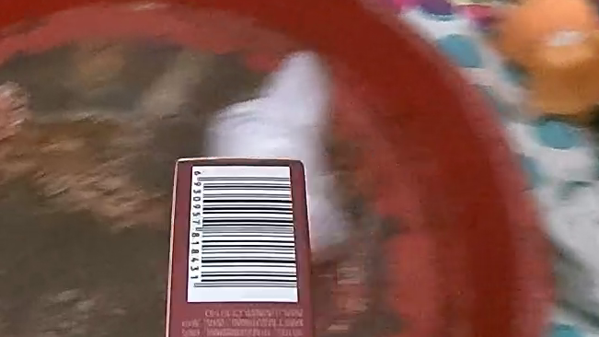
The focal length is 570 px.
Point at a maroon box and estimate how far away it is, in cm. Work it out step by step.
Position in the image: (241, 334)
Endpoints: (167, 302), (311, 302)
Size in the image = 311 − 167 = 144 px
Physical size ≈ 2.8 cm
Depth = focal length × physical size / size in the image = 570 × 2.8 / 144 = 11.1 cm
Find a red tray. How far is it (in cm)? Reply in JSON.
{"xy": [466, 168], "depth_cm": 19.5}
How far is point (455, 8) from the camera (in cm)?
27.7
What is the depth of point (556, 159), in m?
0.223
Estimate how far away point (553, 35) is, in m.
0.212
